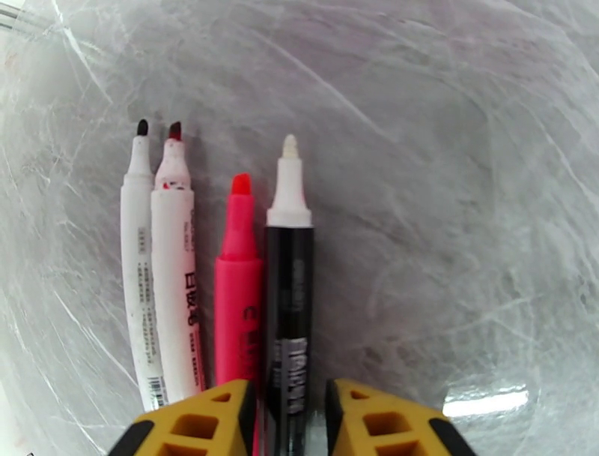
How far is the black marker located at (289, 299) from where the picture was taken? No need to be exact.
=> 86 millimetres from the camera.
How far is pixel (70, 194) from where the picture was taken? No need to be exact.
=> 134 millimetres from the camera.
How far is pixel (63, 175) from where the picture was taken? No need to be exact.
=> 136 millimetres from the camera.
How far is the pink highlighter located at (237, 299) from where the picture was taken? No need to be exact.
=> 91 millimetres from the camera.
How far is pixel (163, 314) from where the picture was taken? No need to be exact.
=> 98 millimetres from the camera.
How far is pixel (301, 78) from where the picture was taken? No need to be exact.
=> 95 millimetres from the camera.
